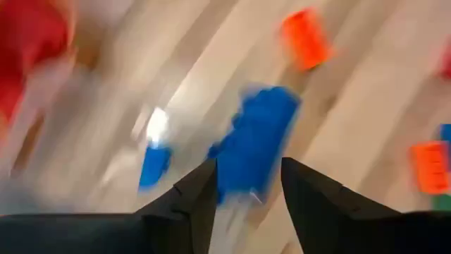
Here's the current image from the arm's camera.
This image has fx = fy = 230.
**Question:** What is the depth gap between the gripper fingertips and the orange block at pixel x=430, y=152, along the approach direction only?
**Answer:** 7 inches.

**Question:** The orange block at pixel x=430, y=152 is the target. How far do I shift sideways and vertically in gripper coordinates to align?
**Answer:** Right by 10 inches and down by 3 inches.

